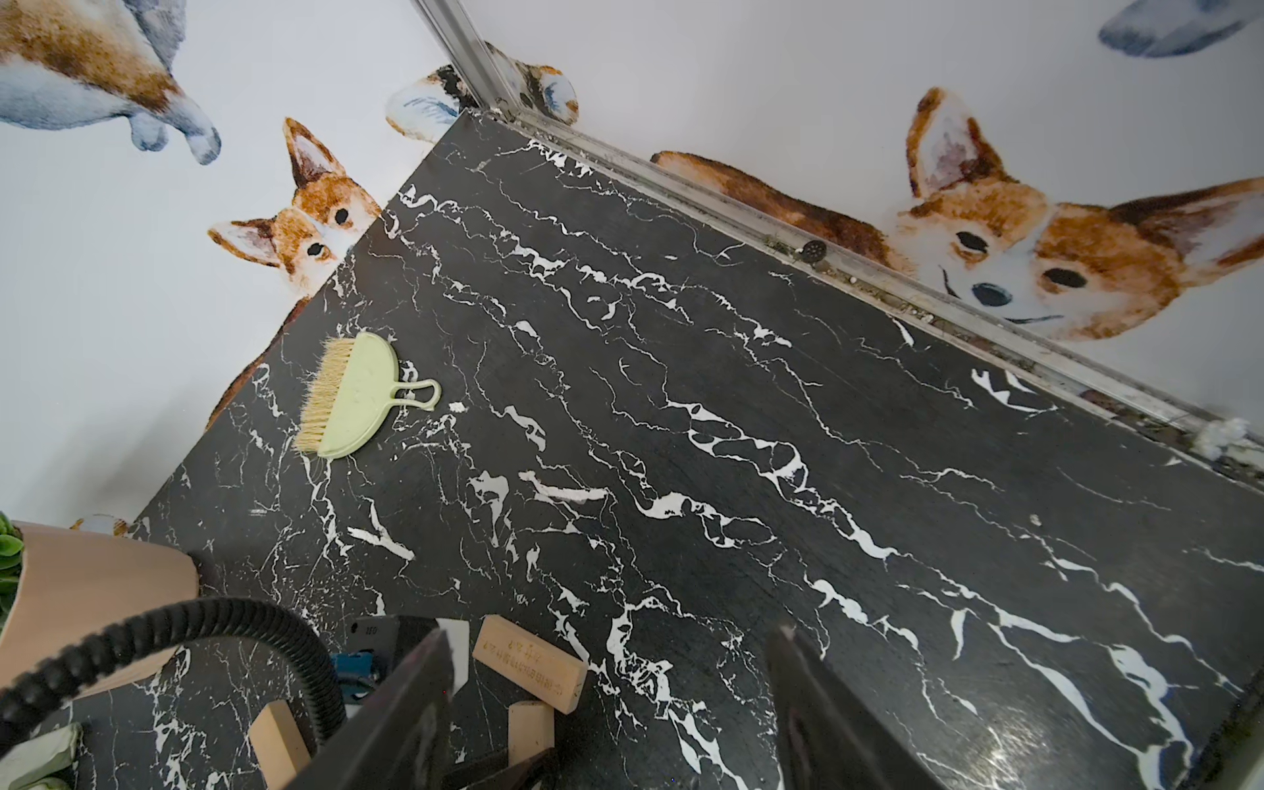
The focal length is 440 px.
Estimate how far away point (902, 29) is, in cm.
20.6
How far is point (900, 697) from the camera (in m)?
0.22
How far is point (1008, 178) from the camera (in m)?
0.22
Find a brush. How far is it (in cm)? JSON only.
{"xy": [353, 388], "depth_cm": 42.5}
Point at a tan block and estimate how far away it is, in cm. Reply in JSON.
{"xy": [542, 667], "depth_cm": 27.4}
